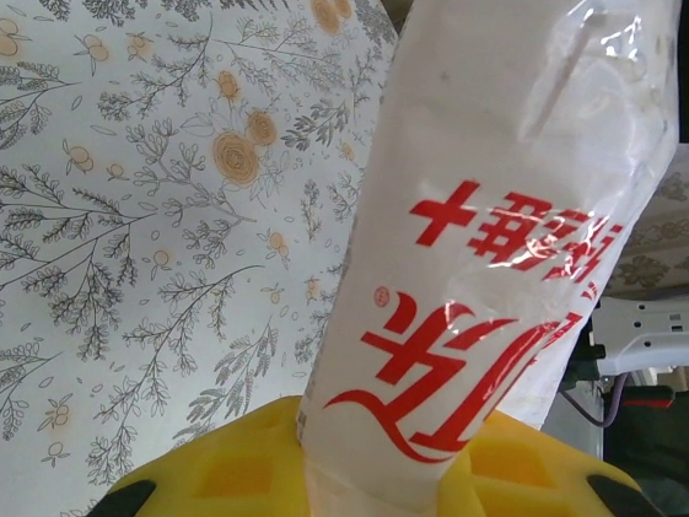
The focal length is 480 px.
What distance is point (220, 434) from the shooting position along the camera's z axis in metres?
0.079

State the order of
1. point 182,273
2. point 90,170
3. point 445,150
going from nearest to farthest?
point 445,150
point 90,170
point 182,273

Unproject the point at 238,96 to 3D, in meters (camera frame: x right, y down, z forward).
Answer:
(-0.078, -0.121, 0.356)

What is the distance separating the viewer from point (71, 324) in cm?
23.9

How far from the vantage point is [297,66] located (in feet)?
1.368

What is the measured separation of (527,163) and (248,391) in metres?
0.285

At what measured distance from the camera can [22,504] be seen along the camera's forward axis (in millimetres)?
212

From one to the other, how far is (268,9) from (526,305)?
410 mm

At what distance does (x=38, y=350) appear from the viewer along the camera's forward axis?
0.227 meters

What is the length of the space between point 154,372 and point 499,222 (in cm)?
25.0

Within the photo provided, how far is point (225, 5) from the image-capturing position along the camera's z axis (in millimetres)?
363

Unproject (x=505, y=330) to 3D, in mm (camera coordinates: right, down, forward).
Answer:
(22, 10, 64)

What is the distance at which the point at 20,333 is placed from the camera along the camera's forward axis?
0.222 m

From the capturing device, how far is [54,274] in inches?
9.35

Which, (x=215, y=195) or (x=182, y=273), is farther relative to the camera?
(x=215, y=195)

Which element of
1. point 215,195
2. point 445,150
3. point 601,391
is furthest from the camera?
point 601,391

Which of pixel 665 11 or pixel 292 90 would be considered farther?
pixel 292 90

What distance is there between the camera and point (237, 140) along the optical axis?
0.347m

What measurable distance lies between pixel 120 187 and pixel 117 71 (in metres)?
0.071

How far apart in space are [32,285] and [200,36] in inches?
8.14

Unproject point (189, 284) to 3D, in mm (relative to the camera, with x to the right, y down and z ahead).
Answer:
(-94, 16, 294)

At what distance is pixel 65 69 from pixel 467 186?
0.276 metres

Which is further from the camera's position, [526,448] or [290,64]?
[290,64]
